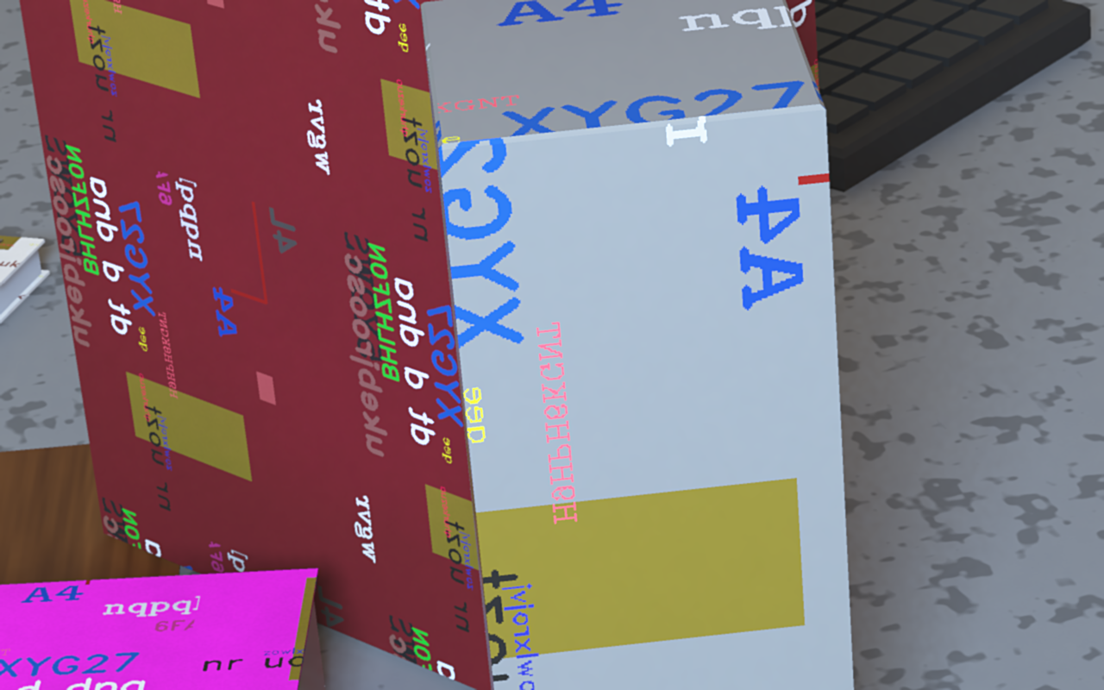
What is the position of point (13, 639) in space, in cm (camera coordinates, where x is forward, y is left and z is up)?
(80.4, 12.0, -6.6)

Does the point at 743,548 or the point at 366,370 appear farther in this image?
the point at 366,370

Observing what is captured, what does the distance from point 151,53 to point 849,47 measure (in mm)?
345

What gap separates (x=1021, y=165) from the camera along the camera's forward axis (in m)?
1.064

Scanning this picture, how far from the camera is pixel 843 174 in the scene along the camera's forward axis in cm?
105.2

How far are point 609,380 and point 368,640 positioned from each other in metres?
0.217

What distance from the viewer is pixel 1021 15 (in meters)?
1.121

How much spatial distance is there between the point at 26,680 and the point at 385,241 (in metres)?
0.124

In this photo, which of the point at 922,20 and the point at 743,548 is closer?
the point at 743,548

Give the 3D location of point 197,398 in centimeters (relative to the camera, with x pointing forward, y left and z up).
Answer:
(86.0, 8.4, -1.3)

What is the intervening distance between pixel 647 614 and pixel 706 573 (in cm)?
1.4

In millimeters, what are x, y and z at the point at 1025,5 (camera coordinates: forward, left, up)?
(1128, -148, 106)

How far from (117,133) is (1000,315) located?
267 millimetres

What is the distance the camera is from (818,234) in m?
0.642

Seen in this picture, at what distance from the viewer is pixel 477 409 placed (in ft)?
2.141

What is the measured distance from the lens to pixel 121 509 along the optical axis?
0.900m

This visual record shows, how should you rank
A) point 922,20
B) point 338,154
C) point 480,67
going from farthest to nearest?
1. point 922,20
2. point 338,154
3. point 480,67

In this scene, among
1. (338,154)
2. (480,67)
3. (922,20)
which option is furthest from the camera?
(922,20)

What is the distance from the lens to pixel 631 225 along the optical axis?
638 millimetres

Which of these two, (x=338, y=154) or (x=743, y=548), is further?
(x=338, y=154)

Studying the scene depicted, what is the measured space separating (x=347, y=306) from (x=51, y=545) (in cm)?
14.2

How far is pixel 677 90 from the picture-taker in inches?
25.26

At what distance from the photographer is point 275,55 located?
2.588 ft
